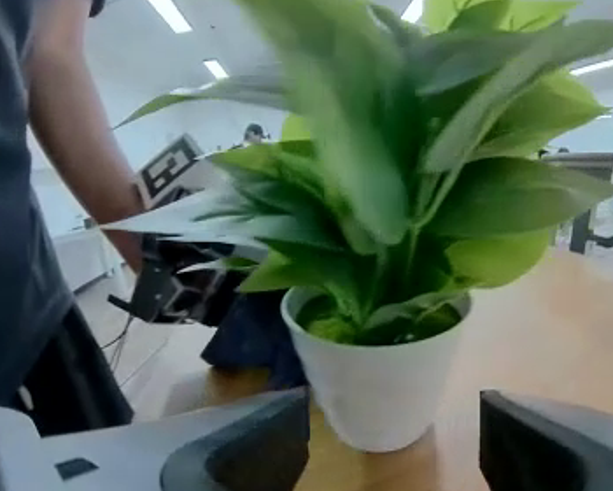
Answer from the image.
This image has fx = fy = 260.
I'm trying to figure out if the point at (190, 192) or the point at (582, 412) is closer to the camera. Which?
the point at (582, 412)
For this image, determine the depth of the point at (421, 418). A rough figure will do. Say it as you would aloud.
thirteen centimetres
Which is nearer to the camera, would you say: the point at (263, 405) or the point at (149, 179)?
the point at (263, 405)
Need depth of the point at (198, 179) from the camera. A rough figure will do. Say it as you would aloud.
twenty-four centimetres
Give an estimate of the distance between the point at (582, 412) and the point at (263, 405). A rough figure will do. Say it as you would aloud.
eleven centimetres
Checking: how far is the point at (190, 192) from the point at (149, 179)? A rough figure will do. Say it as you would aloud.
five centimetres
